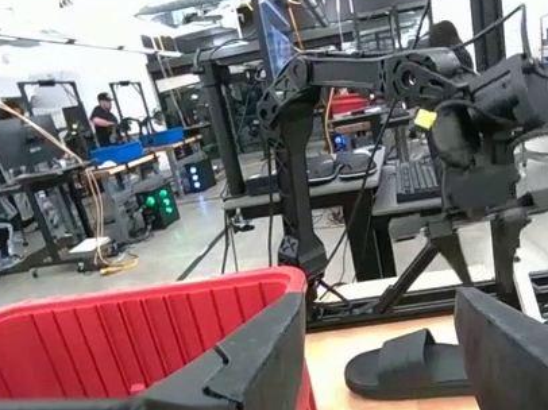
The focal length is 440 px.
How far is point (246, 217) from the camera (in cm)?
130.8
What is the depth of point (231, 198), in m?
1.32
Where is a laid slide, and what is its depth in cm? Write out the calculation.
Location: (412, 370)
Opposite edges: (405, 334), (409, 398)
Apparent span = √((409 − 405)² + (398 − 334)²) = 64 px
Physical span ≈ 8.5 cm
Depth = focal length × physical span / apparent span = 440 × 8.5 / 64 = 58.4 cm
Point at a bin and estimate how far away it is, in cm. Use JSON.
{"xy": [50, 383], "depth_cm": 60.0}
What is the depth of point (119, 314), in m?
0.57
